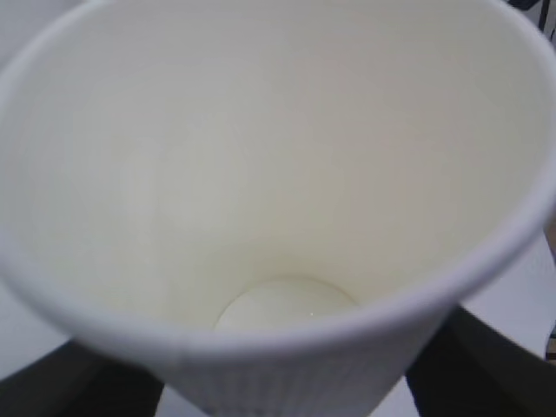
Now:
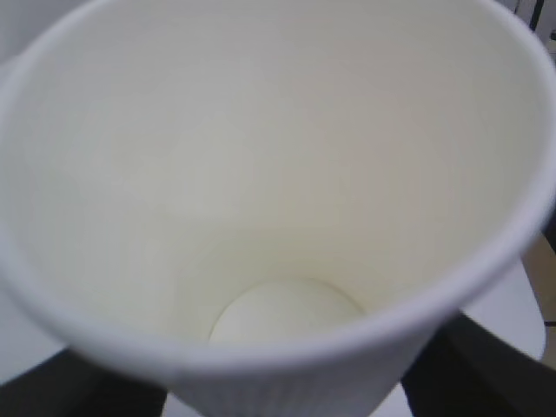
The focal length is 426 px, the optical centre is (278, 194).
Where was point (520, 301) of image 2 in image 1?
[542, 264]
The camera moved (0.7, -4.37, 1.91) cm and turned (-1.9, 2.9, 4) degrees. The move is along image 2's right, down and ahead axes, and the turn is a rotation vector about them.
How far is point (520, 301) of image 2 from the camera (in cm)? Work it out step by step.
Same point in image 1: (542, 264)
Lens distortion: small
With the camera's turn undone = (542, 264) rotated by (1.9, -2.9, -4) degrees = (516, 231)
Parallax in y = 231 - 301 = -70 px
Pixels from centre = 231 - 194 = 37 px
Depth = (focal length × move down - pixels from centre × move ahead) / parallax = (426 × (-4.37) - 37 × 1.91) / (-70) = (-1861.62 - 70.67) / (-70) = -1932.29 / (-70) = 27.6 cm
